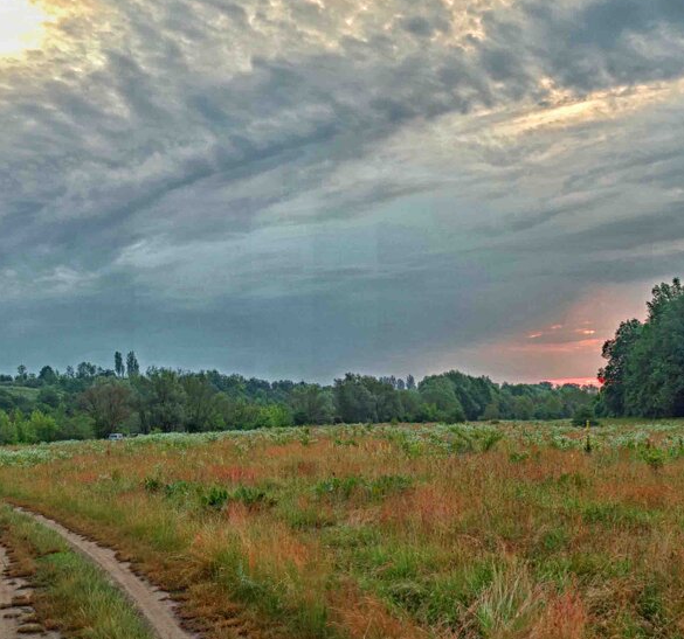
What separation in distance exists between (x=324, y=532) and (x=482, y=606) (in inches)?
235

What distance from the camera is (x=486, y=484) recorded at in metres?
17.0

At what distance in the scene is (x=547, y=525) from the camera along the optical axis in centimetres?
1231

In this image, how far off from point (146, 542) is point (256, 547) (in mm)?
4152

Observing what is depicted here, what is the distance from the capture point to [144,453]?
121 feet

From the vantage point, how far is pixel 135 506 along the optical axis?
17787 millimetres

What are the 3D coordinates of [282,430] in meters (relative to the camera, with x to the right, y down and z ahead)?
(-5.78, 10.66, 63.21)

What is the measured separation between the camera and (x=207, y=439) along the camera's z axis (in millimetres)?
53200

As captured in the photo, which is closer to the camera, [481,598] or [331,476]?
[481,598]

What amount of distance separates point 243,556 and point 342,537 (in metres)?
2.33

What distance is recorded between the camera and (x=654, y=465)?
821 inches

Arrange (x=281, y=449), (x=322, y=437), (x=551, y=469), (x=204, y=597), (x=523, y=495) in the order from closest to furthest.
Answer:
(x=204, y=597) < (x=523, y=495) < (x=551, y=469) < (x=281, y=449) < (x=322, y=437)

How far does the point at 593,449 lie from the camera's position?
1100 inches

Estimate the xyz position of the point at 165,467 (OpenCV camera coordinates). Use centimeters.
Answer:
(-711, 598, 2638)

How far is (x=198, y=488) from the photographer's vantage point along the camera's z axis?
786 inches

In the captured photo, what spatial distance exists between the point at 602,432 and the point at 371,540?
4201 cm

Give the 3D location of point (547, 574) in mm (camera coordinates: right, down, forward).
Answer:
(2809, 3501, 9331)

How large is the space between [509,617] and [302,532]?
21.6 ft

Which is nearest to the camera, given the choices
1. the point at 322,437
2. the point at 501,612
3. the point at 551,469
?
the point at 501,612

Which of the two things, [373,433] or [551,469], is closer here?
[551,469]

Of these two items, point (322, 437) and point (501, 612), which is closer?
point (501, 612)

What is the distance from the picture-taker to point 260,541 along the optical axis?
1186cm

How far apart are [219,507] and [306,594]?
835cm
